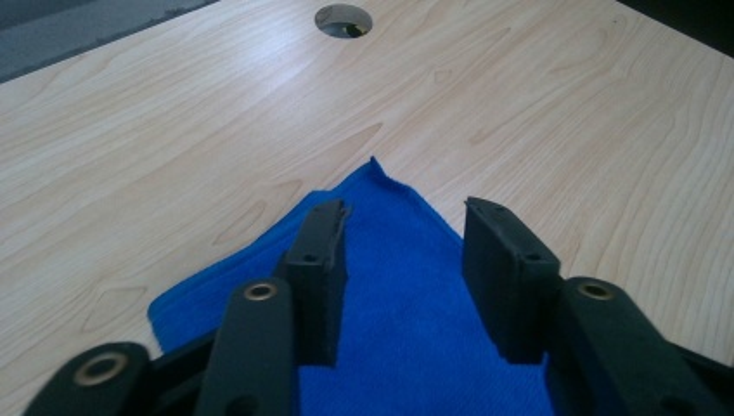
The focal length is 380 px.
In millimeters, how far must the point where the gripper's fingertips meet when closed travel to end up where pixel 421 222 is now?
108

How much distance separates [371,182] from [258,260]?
0.080 meters

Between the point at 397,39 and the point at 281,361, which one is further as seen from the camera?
the point at 397,39

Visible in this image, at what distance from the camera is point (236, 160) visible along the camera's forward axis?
0.761 feet

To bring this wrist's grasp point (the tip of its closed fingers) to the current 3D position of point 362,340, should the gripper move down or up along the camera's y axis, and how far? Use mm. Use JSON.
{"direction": "down", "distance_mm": 56}

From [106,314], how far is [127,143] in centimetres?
10.8

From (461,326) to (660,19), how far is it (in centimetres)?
40.4

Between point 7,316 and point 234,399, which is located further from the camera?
point 7,316

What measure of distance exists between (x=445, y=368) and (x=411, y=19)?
11.18 inches

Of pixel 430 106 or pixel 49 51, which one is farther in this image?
pixel 49 51

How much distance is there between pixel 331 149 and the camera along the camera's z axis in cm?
24.3

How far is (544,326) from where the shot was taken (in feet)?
0.248

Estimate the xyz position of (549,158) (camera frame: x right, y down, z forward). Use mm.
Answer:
(125, -34, 258)

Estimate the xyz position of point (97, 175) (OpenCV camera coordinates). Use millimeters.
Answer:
(-157, -19, 217)

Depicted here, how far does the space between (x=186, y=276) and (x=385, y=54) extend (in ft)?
0.717

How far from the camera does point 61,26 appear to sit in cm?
112.6

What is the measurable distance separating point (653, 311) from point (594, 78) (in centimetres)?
19.6

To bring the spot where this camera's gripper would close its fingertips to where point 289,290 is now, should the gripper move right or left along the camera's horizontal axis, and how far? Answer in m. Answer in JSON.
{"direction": "left", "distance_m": 0.024}

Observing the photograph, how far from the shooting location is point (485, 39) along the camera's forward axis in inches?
12.72

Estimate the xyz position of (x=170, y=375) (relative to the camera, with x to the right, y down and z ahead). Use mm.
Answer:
(-33, 28, 62)

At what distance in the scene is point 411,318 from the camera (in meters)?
0.189

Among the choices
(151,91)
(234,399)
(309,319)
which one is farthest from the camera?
(151,91)

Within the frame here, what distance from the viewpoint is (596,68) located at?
31.7 cm

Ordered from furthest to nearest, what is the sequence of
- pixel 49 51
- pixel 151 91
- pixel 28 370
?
pixel 49 51
pixel 151 91
pixel 28 370

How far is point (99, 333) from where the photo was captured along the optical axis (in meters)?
0.173

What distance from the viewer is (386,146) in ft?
0.818

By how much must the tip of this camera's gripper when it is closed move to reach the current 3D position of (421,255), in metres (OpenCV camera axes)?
(0.020, 0.019, 0.095)
